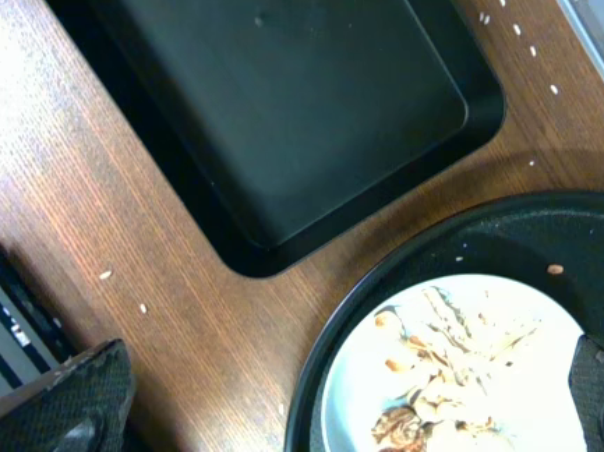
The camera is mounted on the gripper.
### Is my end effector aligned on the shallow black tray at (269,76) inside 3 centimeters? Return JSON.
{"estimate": false}

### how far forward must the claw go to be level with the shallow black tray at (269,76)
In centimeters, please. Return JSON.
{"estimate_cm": 22.1}

